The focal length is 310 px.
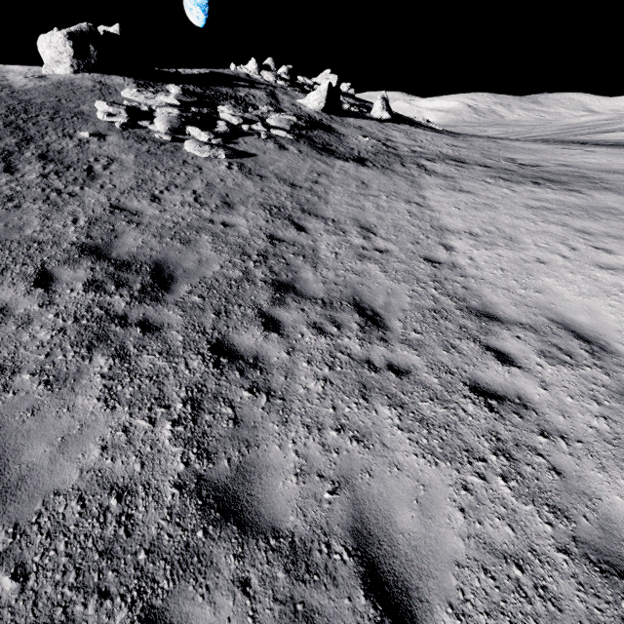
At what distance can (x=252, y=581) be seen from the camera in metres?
2.90

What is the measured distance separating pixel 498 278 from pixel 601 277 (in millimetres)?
2364

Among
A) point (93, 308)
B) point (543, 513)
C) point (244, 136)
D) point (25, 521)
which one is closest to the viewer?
point (25, 521)

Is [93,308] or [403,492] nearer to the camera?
[403,492]

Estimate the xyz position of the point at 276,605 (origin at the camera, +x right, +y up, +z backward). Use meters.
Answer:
(-0.32, -2.62, -2.78)

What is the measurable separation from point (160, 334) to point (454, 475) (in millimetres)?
4678

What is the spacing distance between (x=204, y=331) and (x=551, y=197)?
13.6m

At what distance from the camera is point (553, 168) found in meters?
15.8

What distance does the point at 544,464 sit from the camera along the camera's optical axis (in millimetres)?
4016

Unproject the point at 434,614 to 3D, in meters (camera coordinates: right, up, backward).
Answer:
(1.11, -2.74, -2.82)

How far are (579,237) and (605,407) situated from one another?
254 inches

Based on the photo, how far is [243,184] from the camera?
10.7 meters

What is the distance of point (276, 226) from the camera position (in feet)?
28.6

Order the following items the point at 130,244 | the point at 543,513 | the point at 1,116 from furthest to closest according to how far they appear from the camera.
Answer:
the point at 1,116, the point at 130,244, the point at 543,513

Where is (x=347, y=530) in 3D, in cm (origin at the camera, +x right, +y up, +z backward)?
(37, -230, -328)

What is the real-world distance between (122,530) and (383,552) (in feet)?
8.54

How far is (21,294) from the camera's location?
5.32 meters

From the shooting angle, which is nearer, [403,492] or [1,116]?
[403,492]

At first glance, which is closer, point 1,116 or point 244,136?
point 1,116

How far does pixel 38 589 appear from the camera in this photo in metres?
2.66

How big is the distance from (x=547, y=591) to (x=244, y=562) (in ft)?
9.65

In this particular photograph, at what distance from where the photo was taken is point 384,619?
2770 millimetres

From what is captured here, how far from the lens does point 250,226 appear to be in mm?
8477
